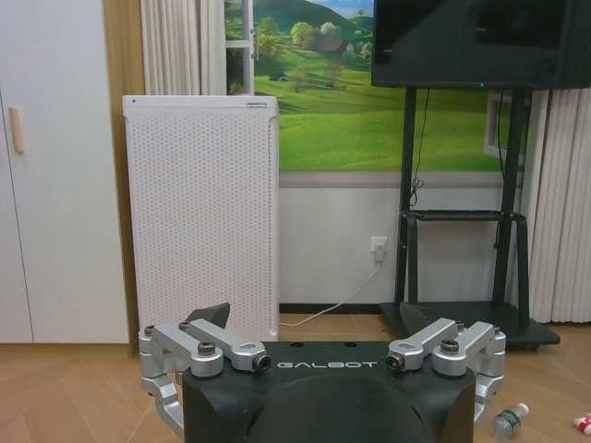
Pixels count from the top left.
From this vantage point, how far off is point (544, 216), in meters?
1.7
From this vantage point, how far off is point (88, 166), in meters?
1.4
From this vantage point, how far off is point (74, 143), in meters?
1.3
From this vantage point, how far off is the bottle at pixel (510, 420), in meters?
1.1
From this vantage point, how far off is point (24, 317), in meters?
1.5
